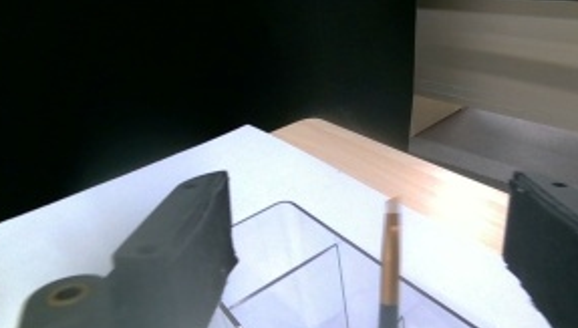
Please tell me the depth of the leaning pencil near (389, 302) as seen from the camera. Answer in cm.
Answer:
That's 16.2 cm.
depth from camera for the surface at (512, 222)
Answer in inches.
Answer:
Around 3.7 in.
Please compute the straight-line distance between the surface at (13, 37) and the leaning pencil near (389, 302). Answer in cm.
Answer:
I'd say 76.6 cm.
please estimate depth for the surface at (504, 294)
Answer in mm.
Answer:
The surface at (504, 294) sits about 266 mm away.
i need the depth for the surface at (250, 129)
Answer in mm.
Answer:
The surface at (250, 129) sits about 574 mm away.
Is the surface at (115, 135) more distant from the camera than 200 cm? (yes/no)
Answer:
No
